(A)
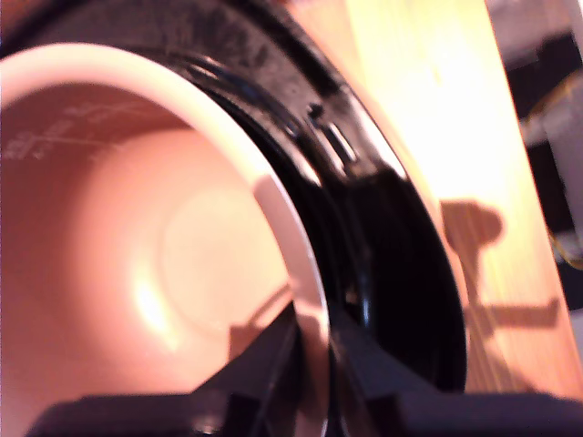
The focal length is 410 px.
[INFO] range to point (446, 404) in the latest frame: 5.5 centimeters
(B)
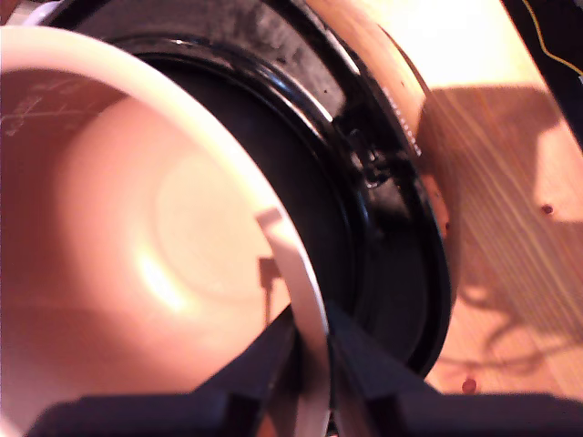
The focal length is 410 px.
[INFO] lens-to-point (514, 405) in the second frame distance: 5.5 centimeters
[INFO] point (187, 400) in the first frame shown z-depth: 5.8 centimeters
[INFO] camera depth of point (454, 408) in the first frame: 5.4 centimeters
